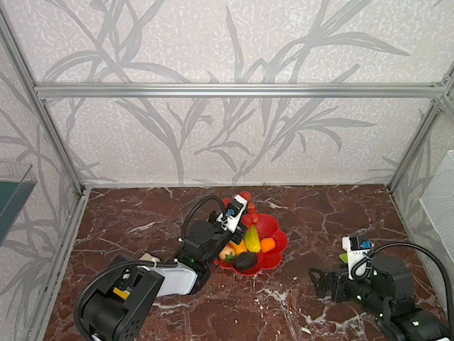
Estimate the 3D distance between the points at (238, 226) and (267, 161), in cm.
46.9
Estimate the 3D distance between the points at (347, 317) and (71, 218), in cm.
98.1
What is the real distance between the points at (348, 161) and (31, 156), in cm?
106.1
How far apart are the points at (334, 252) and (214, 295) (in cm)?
41.2
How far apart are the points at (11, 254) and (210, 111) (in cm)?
70.6
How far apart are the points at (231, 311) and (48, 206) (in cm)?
68.8
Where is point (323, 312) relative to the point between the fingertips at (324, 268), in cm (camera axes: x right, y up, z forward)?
3.6, -14.5, 12.4
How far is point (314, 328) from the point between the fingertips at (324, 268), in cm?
20.2
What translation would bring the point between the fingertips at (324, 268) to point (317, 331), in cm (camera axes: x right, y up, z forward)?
0.8, -18.8, 9.2
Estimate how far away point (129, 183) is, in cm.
127.1
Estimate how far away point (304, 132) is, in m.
1.114
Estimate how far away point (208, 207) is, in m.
1.185
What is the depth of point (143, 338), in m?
0.881
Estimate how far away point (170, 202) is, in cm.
119.5
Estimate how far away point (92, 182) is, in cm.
126.3
